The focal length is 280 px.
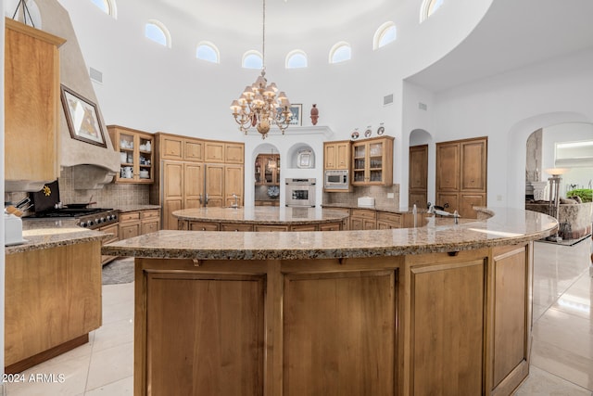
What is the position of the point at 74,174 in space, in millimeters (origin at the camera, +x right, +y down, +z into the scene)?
(-3662, -382, 4602)

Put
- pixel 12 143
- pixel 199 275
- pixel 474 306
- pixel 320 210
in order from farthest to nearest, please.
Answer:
pixel 320 210, pixel 12 143, pixel 474 306, pixel 199 275

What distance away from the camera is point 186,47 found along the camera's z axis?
279 inches

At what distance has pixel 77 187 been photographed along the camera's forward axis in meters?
4.64

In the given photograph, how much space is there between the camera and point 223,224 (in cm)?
383

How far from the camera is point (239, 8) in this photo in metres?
6.71

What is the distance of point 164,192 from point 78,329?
436 centimetres

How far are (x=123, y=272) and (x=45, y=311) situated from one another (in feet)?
7.69

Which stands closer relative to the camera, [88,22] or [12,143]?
[12,143]

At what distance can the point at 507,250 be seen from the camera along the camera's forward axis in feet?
5.41

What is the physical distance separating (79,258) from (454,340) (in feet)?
9.07

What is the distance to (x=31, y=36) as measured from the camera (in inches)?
86.7

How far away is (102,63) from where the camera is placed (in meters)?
5.45

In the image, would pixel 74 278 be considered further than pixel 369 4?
No

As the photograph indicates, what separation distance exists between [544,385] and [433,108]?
624cm

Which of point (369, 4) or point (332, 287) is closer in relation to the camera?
point (332, 287)

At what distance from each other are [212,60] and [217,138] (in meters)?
2.13

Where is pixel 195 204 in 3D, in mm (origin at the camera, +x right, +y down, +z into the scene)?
(-2480, 160, 6879)

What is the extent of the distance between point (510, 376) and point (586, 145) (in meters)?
13.5

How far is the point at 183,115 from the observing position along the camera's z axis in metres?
7.04

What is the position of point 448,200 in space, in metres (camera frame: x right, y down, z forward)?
(3.58, 0.07, 6.54)

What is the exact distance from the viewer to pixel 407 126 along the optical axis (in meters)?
6.22

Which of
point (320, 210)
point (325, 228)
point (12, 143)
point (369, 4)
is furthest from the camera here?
point (369, 4)
